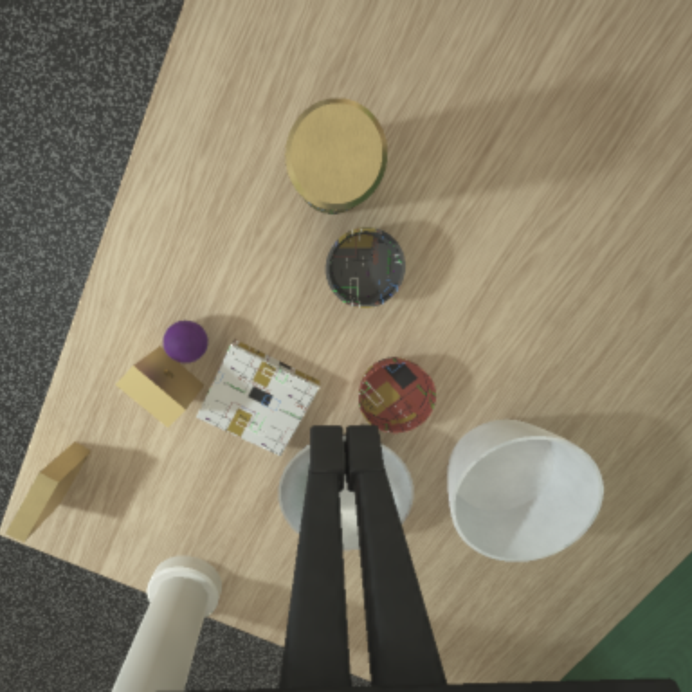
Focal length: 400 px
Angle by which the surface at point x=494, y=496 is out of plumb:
90°
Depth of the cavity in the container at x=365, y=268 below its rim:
2.3 centimeters
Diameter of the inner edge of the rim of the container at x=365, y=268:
6.7 centimeters
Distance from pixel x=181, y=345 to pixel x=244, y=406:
9.2 centimeters
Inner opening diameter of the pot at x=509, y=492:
14.2 centimeters
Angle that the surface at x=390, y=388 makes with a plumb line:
90°
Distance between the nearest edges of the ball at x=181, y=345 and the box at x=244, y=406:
1.9 centimeters
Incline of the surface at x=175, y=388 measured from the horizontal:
89°
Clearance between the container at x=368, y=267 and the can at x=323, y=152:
1.7 centimeters
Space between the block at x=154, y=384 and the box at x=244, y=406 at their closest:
0.8 centimeters
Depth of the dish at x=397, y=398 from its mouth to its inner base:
2.2 centimeters
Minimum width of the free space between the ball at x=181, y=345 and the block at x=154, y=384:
1.2 centimeters
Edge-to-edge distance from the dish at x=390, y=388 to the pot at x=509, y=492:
5.1 centimeters
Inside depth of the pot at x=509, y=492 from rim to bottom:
5.7 centimeters
